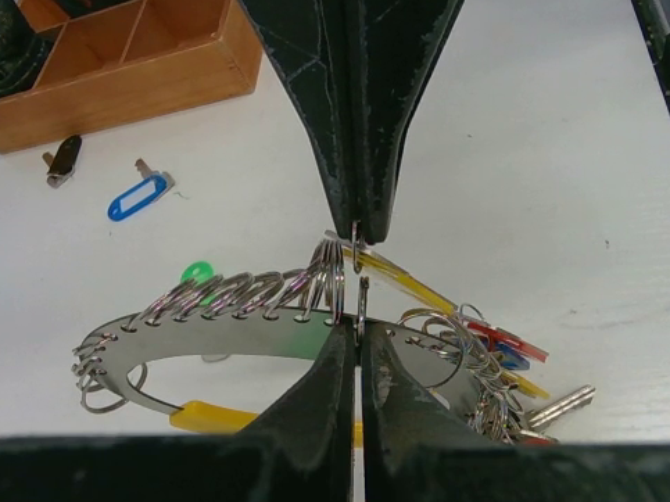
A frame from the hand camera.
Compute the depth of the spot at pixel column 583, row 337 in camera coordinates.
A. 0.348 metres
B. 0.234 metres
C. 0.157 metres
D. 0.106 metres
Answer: B. 0.234 metres
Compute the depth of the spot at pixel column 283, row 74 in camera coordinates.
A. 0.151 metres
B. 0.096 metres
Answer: B. 0.096 metres
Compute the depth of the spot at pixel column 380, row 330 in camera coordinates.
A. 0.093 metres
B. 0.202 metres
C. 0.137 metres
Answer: C. 0.137 metres
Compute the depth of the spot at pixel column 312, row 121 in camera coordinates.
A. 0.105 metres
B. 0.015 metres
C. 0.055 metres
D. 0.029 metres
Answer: A. 0.105 metres
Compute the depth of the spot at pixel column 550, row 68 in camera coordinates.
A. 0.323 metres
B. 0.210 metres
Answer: A. 0.323 metres
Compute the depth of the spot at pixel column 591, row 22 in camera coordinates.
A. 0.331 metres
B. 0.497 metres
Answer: A. 0.331 metres
